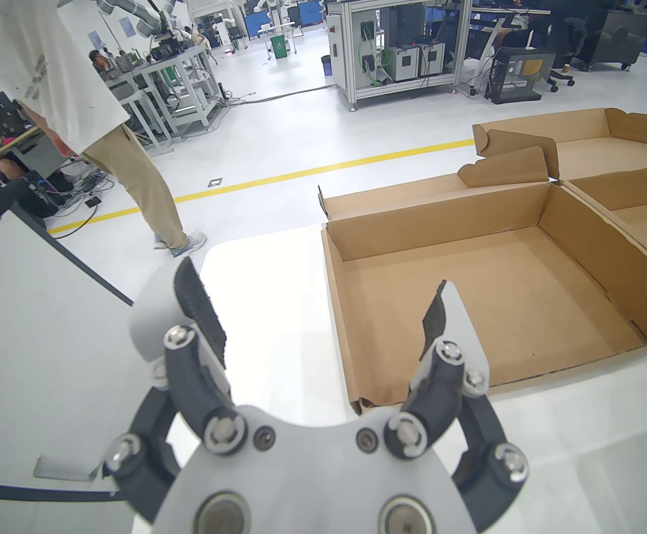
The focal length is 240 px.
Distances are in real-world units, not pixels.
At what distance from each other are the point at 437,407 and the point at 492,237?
14.38 inches

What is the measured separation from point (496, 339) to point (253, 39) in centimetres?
749.5

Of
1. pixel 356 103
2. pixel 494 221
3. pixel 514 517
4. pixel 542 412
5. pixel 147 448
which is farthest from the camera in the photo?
pixel 356 103

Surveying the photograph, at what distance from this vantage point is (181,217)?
1723 mm

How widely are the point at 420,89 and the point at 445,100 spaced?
0.405 m

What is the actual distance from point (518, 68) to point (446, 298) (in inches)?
124.81

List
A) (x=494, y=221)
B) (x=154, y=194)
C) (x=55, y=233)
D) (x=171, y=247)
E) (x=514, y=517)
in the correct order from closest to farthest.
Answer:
(x=514, y=517)
(x=494, y=221)
(x=154, y=194)
(x=171, y=247)
(x=55, y=233)

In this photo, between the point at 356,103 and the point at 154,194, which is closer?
the point at 154,194

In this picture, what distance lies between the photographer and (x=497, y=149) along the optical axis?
41.0cm

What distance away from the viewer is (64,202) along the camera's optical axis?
2.241 meters

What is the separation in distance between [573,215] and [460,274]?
156 mm

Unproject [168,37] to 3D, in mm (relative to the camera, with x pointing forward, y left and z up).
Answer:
(2345, 1502, 2447)

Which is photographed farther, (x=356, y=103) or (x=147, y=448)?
(x=356, y=103)

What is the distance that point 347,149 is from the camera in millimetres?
1942

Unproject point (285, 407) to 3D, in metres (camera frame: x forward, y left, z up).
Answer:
(0.247, 0.026, -0.143)

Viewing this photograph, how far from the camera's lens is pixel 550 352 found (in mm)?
227

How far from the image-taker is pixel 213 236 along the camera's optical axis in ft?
4.984

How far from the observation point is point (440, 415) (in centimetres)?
6.3

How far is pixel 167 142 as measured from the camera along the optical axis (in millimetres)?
2659

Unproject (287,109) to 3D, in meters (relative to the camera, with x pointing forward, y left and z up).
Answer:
(2.786, 0.266, 1.877)

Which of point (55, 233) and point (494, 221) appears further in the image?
point (55, 233)

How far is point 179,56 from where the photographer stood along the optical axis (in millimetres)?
2325

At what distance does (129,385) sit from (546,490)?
0.658m
